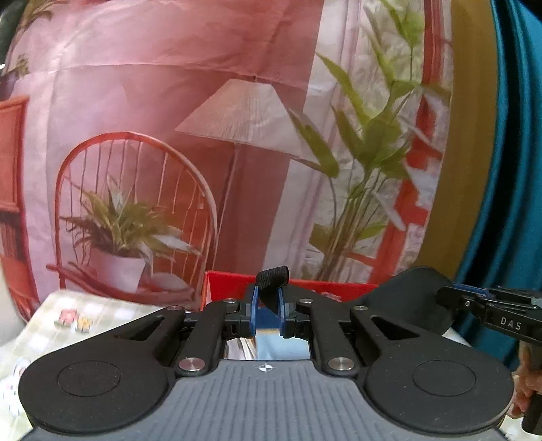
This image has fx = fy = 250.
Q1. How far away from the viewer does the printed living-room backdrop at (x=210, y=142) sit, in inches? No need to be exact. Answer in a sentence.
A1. Along the camera's viewing axis, the printed living-room backdrop at (x=210, y=142) is 17 inches out.

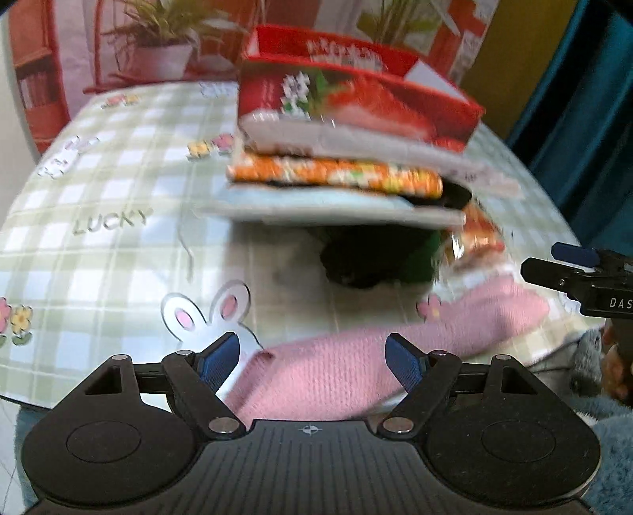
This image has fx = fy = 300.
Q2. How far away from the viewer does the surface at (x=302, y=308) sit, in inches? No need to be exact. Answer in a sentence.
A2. Along the camera's viewing axis, the surface at (x=302, y=308) is 9 inches out.

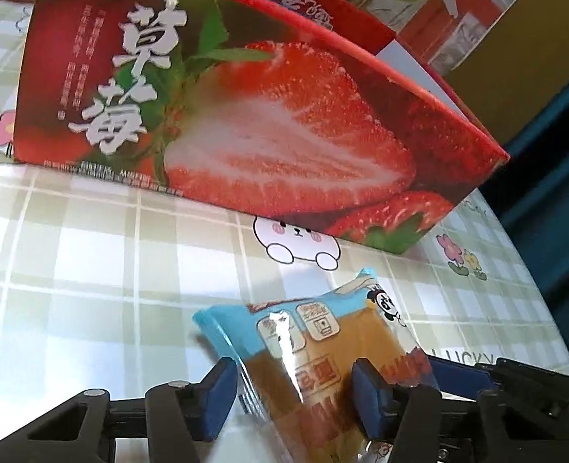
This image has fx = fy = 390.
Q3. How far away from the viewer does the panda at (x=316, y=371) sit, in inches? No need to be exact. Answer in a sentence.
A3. Along the camera's viewing axis, the panda at (x=316, y=371) is 5 inches out.

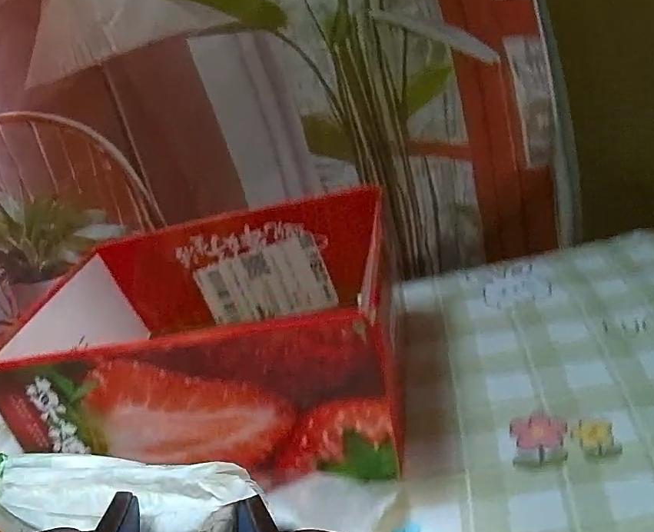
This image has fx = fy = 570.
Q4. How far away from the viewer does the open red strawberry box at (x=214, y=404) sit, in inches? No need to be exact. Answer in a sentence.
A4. Along the camera's viewing axis, the open red strawberry box at (x=214, y=404) is 14 inches out.

